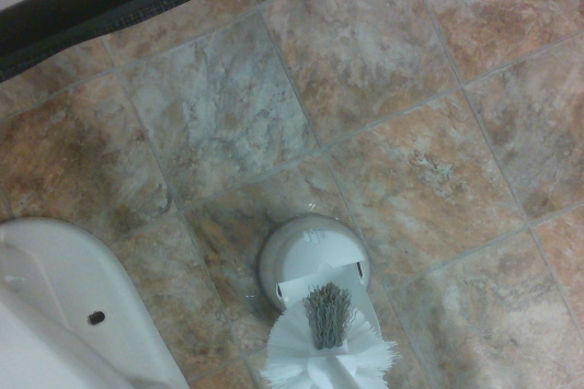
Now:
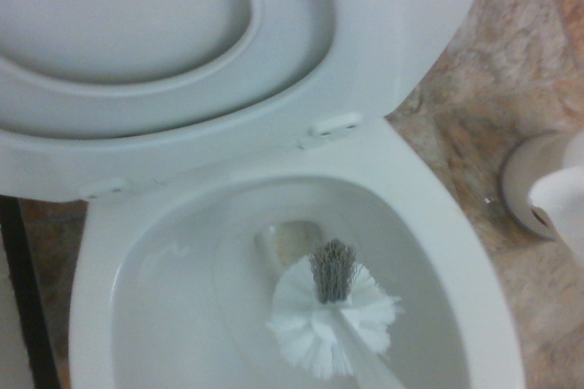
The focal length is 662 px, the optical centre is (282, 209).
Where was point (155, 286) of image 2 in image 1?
out of view
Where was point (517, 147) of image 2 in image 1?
[271, 234]
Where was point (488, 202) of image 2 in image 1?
[248, 296]
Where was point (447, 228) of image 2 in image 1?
out of view
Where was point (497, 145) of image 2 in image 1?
[252, 235]
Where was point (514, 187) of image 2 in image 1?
[268, 279]
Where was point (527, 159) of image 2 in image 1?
[273, 255]
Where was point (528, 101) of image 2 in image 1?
[276, 185]
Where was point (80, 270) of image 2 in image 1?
out of view
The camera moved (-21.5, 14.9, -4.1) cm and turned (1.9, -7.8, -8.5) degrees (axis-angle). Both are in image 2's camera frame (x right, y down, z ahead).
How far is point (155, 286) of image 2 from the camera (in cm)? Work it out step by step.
Same point in image 1: out of view, so can't triangulate
Depth by eye ≈ 60.9 cm
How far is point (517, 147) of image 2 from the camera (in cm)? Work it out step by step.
Same point in image 1: (271, 234)
Lens distortion: small
With the camera's turn undone = (271, 234) rotated by (-1.9, 7.8, 8.5) degrees = (356, 261)
Shift in x = 356 − 517 = -161 px
Pixels from centre = 356 − 282 = 74 px
Depth = (focal length × move right − pixels from centre × move ahead) ÷ shift = (662 × (-21.5) − 74 × (-4.1)) ÷ (-161) = (-14233 − (-303.4)) ÷ (-161) = -13929.6 ÷ (-161) = 86.5 cm
